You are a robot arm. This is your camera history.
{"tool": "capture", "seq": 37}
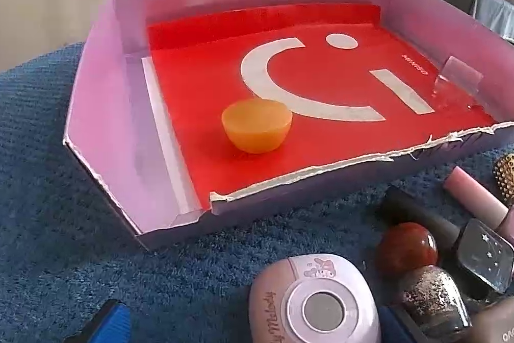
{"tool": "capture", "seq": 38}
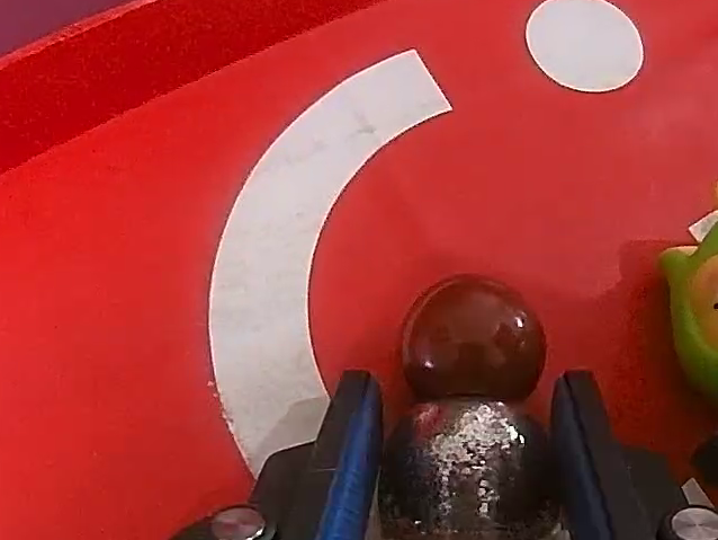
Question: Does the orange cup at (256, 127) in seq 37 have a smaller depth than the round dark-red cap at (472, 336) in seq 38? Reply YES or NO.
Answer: NO

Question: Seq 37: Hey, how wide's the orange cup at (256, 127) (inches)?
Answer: 1.4 inches

